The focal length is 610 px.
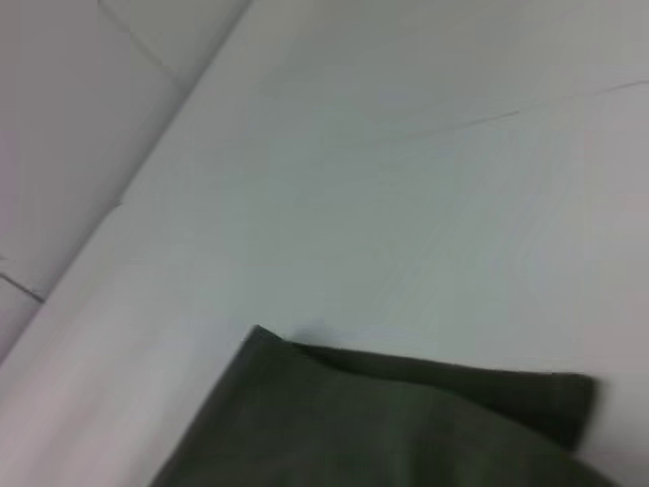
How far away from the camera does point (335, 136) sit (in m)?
0.56

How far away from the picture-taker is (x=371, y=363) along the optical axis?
0.35 meters

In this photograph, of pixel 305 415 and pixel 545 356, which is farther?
pixel 305 415

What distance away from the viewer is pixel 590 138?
0.35 meters

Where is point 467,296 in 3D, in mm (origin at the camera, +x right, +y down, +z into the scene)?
(76, 28, 340)

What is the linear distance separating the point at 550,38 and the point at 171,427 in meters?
0.39

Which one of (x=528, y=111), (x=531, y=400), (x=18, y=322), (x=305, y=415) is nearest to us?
(x=531, y=400)

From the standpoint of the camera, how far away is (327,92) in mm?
628

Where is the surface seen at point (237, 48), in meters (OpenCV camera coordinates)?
(-0.141, -0.301, 0.939)

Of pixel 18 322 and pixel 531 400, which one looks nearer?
pixel 531 400

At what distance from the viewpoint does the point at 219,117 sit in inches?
31.52

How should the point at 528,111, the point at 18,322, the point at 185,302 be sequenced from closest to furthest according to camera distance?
the point at 528,111, the point at 185,302, the point at 18,322

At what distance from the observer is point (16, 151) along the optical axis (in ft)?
2.59

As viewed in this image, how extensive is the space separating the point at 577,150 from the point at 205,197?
419 millimetres

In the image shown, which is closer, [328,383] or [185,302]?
[328,383]

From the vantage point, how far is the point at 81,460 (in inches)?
19.57

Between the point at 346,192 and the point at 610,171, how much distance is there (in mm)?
209

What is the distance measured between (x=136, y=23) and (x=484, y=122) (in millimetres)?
659

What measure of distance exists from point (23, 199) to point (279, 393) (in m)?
0.57

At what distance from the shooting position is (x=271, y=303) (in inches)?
18.11

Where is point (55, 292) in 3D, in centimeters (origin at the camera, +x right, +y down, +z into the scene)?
(-35.0, 6.0, 78.9)

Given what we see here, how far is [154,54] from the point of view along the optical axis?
92.4cm

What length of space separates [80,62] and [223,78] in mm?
192
